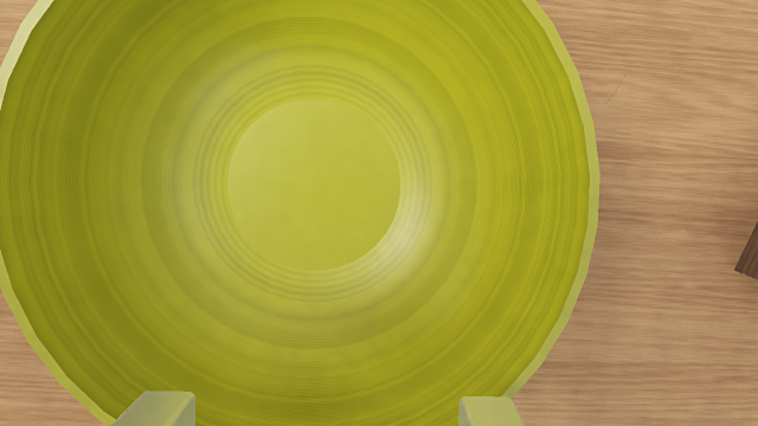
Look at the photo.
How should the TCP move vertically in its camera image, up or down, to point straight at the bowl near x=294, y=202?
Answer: up
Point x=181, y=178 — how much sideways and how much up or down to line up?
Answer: left 6.2 centimeters, then up 5.8 centimeters
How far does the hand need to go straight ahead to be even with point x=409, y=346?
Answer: approximately 6.3 centimeters
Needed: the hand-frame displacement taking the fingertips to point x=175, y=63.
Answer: left 5.7 centimeters, then up 9.9 centimeters, then forward 6.0 centimeters
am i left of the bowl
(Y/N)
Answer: N
